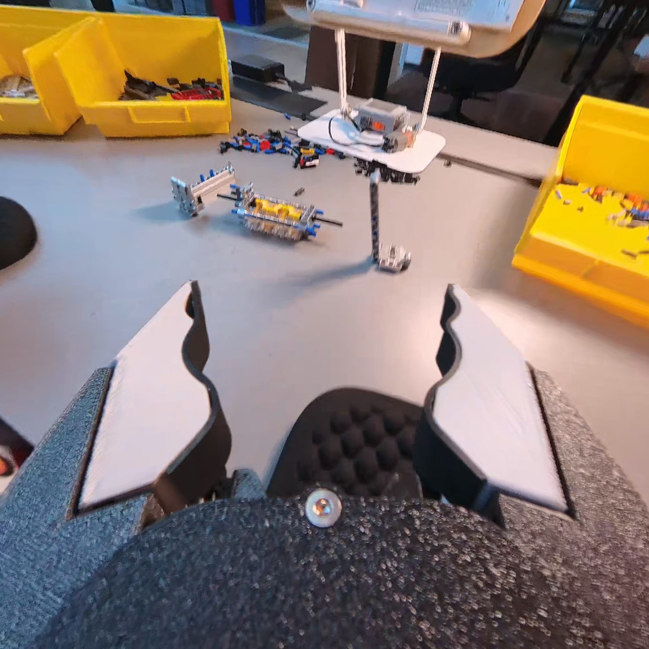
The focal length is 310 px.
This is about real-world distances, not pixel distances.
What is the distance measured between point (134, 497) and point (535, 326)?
33.1 centimetres

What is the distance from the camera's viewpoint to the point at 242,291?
0.29 m

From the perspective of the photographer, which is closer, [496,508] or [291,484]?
[496,508]

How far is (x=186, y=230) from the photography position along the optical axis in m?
0.34

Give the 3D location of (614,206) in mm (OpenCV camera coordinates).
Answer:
(403, -165, 420)

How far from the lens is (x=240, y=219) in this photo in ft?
1.18

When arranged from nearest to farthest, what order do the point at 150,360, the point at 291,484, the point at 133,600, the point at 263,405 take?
1. the point at 133,600
2. the point at 150,360
3. the point at 291,484
4. the point at 263,405

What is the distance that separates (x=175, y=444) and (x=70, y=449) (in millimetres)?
22

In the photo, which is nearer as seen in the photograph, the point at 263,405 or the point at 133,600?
the point at 133,600

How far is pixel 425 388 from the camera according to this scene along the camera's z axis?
0.800ft

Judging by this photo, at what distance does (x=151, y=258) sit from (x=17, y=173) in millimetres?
264

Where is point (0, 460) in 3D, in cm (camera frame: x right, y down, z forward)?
(-20.0, 8.3, 19.2)

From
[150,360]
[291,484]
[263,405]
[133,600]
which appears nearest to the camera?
[133,600]

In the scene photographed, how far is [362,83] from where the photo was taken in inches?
93.46

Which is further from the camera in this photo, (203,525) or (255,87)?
(255,87)

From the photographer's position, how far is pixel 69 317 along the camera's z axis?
0.856ft

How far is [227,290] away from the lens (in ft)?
0.96

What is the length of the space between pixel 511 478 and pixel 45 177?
0.55 m

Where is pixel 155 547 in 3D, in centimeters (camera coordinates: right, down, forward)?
(-2.6, 3.4, 4.8)

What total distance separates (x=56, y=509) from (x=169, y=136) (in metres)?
0.57

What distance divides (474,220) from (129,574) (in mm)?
441

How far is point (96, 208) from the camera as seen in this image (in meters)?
0.35

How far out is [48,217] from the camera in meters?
0.34
